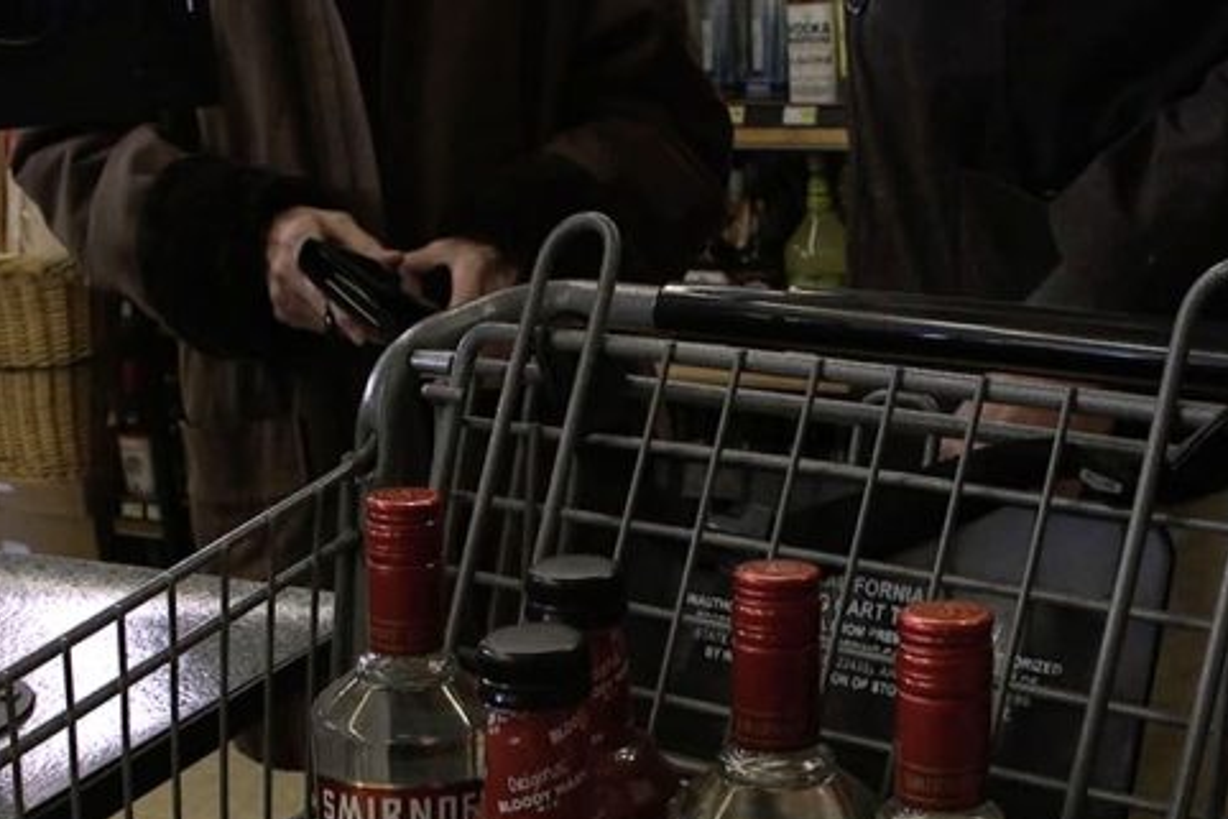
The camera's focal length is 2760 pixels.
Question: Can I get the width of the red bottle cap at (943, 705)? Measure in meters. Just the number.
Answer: 0.03

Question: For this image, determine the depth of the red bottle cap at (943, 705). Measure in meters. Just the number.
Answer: 0.95

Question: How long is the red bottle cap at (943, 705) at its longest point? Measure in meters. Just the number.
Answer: 0.07

